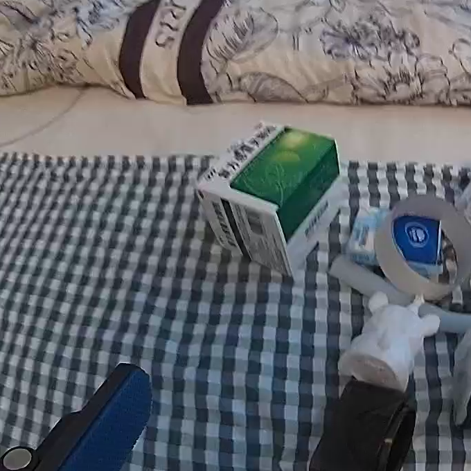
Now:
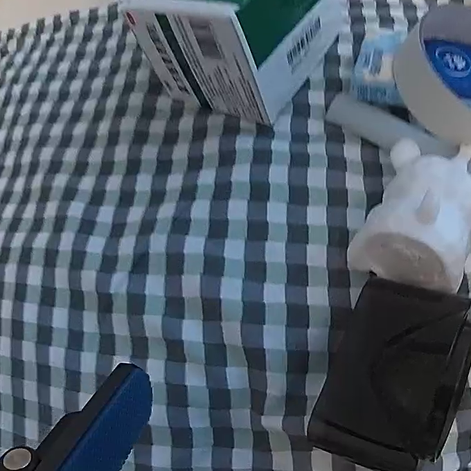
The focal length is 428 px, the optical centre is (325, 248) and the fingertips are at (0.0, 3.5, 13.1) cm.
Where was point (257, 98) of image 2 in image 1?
[284, 260]
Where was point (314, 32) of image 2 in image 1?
[323, 211]
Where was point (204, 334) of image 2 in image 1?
[246, 409]
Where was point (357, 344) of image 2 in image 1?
[340, 419]
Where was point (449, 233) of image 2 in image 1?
[398, 355]
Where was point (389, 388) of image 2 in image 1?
[358, 442]
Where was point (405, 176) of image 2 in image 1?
[375, 318]
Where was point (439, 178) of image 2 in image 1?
[396, 320]
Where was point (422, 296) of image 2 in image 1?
[382, 391]
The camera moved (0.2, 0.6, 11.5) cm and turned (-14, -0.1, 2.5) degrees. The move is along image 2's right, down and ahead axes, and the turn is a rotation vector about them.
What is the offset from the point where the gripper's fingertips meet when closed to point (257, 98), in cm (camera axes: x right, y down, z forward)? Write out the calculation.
In image 1: (284, 260)
Lens distortion: too large to triangulate
Depth by eye ≈ 19.8 cm
Right of the camera ≈ -3.3 cm
Down from the camera ≈ -7.3 cm
Offset = (right, down, depth) − fingertips = (-3.3, -7.3, 19.8) − (0.0, 3.5, 13.1) = (-3.3, -10.8, 6.7) cm
Between the fingers? no
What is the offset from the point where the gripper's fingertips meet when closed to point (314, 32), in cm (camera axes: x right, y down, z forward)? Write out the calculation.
In image 1: (323, 211)
Lens distortion: too large to triangulate
Depth by eye ≈ 21.2 cm
Right of the camera ≈ -0.6 cm
Down from the camera ≈ -11.7 cm
Offset = (right, down, depth) − fingertips = (-0.6, -11.7, 21.2) − (0.0, 3.5, 13.1) = (-0.6, -15.2, 8.1) cm
Between the fingers? no
